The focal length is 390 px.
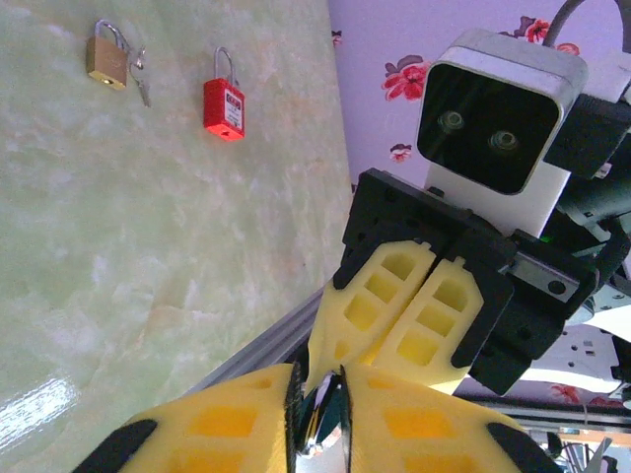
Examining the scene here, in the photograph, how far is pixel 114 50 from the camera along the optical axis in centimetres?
25.6

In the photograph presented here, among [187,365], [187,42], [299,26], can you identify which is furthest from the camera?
[299,26]

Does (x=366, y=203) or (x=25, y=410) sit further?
(x=25, y=410)

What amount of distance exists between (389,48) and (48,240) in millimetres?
717

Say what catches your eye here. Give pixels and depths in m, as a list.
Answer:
- shackle (320, 419): 0.103 m

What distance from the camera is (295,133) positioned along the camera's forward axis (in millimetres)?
540

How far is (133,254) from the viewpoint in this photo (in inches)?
10.55

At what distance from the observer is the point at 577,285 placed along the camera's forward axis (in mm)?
145

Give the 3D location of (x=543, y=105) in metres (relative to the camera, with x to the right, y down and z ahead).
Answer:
(0.064, -0.037, 0.108)

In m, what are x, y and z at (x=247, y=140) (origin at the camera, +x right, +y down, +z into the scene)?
(-0.073, -0.104, 0.421)

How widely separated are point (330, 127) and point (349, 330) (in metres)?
0.601

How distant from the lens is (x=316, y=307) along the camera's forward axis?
0.556 metres

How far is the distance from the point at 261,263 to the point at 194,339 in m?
0.128

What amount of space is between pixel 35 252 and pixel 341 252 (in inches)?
20.07

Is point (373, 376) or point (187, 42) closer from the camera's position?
point (373, 376)

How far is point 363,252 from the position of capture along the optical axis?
141mm

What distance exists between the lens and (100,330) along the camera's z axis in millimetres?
239

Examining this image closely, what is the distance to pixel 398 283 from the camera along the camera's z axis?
134mm
